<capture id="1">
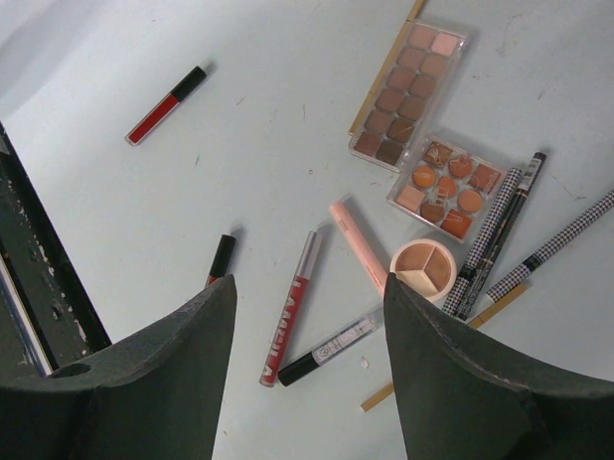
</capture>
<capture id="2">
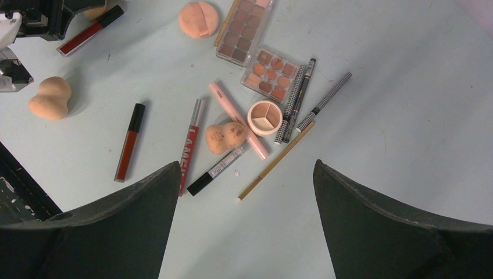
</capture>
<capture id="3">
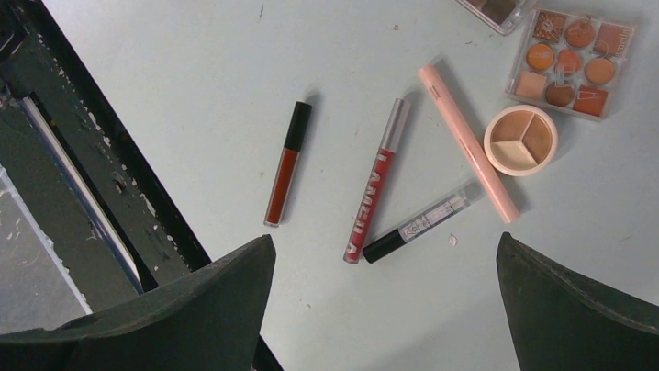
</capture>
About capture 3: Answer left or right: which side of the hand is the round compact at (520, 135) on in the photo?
Right.
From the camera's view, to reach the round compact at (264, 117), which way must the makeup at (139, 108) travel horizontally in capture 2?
Right.
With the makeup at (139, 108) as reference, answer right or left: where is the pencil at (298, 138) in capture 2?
Right.
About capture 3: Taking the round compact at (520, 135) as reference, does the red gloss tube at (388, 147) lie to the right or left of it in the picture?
Left.
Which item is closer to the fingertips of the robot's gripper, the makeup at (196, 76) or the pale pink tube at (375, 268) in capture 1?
The pale pink tube.
